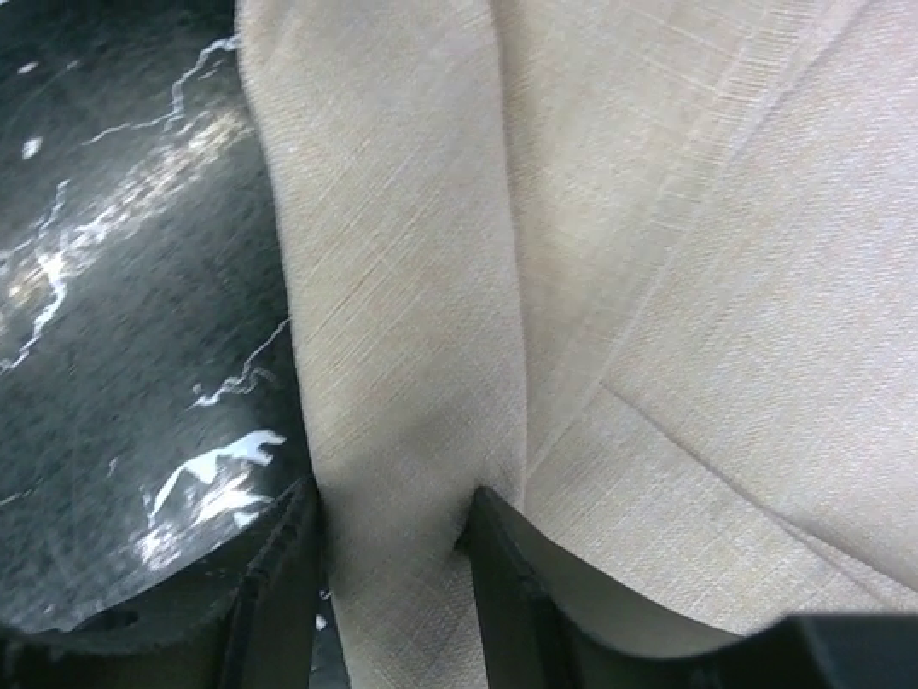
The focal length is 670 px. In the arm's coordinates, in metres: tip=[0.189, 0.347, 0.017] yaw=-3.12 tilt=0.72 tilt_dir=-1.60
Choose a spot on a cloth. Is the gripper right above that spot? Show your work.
Cloth: pixel (608, 246)
Going straight down, the gripper lands at: (389, 503)
Error right in the picture ≈ 0.046 m
Error up in the picture ≈ 0.055 m
Picture right, in the arm's axes = (cos(yaw), sin(yaw)) = (cos(-3.12), sin(-3.12)) = (-1.000, -0.022)
Picture up, in the arm's axes = (-sin(yaw), cos(yaw)) = (0.022, -1.000)
Move = error right × picture right + error up × picture up = 0.046 × (-1.000, -0.022) + 0.055 × (0.022, -1.000) = (-0.045, -0.056) m
New position = tip + move = (0.189, 0.347) + (-0.045, -0.056) = (0.144, 0.291) m
Length of the move = √((-0.045)² + (-0.056)²) = 0.072 m
Lined up (within 0.02 m)? 0.072 ≥ 0.02, so no
